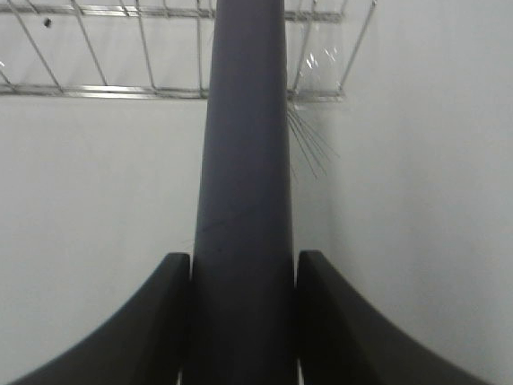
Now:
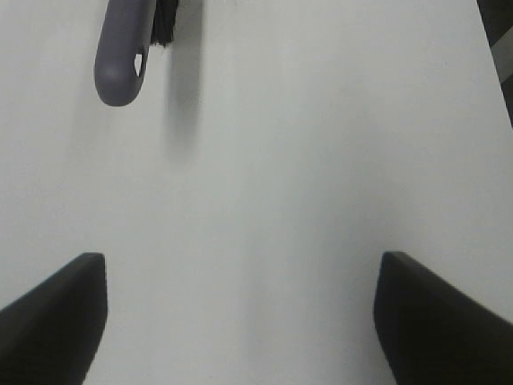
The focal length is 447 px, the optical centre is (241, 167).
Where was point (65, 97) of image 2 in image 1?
[103, 274]
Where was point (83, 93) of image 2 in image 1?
[127, 268]
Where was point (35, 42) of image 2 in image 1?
[67, 192]
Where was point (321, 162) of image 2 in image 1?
hidden
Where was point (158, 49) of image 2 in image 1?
hidden
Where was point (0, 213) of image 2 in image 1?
out of view
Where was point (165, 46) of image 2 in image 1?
hidden
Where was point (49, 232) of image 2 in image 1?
out of view
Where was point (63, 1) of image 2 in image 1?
[101, 129]
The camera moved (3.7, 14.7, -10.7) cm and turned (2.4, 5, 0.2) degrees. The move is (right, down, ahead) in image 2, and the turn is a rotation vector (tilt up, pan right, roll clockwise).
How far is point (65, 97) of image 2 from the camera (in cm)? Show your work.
Match in image 1: (103, 274)
Lens distortion: small
Without the rotation = (103, 274) rotated by (-2.4, -5, -0.2) degrees = (58, 298)
Parallax in y = 298 − 97 = 201 px
Pixels from centre = 298 − 167 = 131 px
Depth = (focal length × move down − pixels from centre × move ahead) ÷ parallax = (447 × 14.7 − 131 × (-10.7)) ÷ 201 = (6570.9 − (-1401.7)) ÷ 201 = 7972.6 ÷ 201 = 39.7 cm
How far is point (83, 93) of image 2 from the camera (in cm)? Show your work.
Match in image 1: (127, 268)
Lens distortion: small
Without the rotation = (127, 268) rotated by (-2.4, -5, -0.2) degrees = (83, 291)
Parallax in y = 291 − 93 = 198 px
Pixels from centre = 291 − 167 = 124 px
Depth = (focal length × move down − pixels from centre × move ahead) ÷ parallax = (447 × 14.7 − 124 × (-10.7)) ÷ 198 = (6570.9 − (-1326.8)) ÷ 198 = 7897.7 ÷ 198 = 39.9 cm
